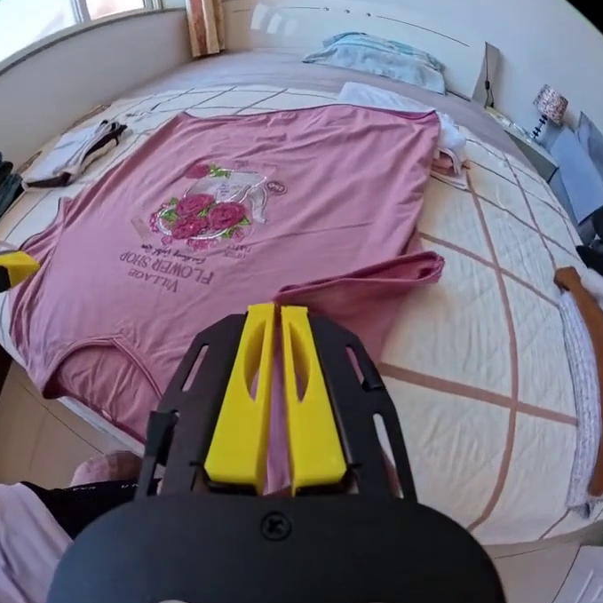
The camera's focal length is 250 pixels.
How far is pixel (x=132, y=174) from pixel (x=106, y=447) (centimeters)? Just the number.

113.8

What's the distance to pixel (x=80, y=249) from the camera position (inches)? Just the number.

13.6

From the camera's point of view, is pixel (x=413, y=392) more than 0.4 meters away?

No.

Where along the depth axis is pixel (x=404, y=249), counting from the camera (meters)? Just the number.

0.374

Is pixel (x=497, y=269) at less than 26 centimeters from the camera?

No.

